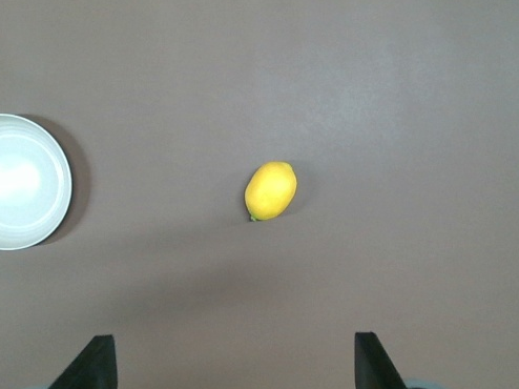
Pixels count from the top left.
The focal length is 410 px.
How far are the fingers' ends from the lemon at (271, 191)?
Estimated at 38.3 centimetres.
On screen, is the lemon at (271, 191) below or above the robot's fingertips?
In the photo, the lemon at (271, 191) is above the robot's fingertips.
